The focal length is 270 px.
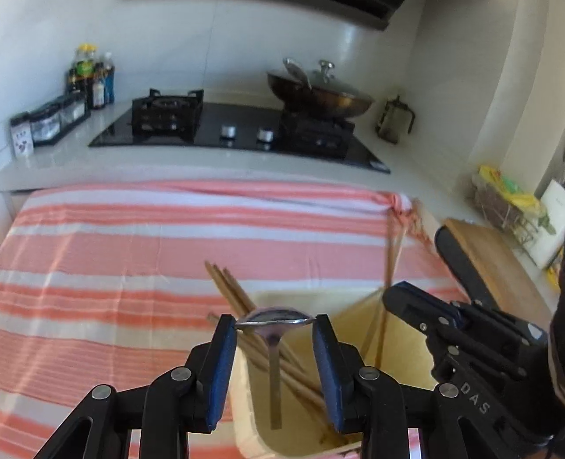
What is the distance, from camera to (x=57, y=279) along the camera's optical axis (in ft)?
0.912

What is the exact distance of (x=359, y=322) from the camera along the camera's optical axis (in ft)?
0.761

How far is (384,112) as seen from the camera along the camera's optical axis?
0.981 meters

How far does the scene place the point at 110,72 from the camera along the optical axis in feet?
2.291

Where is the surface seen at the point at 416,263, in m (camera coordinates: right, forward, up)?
(0.263, 0.481, -0.061)

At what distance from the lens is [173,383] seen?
0.066m

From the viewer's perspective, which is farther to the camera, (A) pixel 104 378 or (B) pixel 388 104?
(B) pixel 388 104

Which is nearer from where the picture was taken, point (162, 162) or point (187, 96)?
point (162, 162)

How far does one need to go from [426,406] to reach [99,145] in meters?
0.675

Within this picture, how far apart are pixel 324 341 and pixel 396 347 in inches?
6.39

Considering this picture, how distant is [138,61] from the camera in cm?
74.7

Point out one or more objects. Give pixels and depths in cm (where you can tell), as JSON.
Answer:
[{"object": "cloth", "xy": [108, 244], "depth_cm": 35.1}, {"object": "holder", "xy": [297, 428]}, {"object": "chopsticks", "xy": [231, 290], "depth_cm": 18.2}, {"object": "spoon", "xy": [275, 316], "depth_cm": 11.4}, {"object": "box", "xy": [257, 441], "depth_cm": 12.0}]

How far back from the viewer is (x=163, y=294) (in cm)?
31.1

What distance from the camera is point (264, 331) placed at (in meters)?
0.111

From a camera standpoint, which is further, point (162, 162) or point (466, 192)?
point (466, 192)

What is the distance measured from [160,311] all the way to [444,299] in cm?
46.0

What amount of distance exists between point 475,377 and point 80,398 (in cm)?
33.1

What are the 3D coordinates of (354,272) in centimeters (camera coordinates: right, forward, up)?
(11.7, 42.4, -6.8)
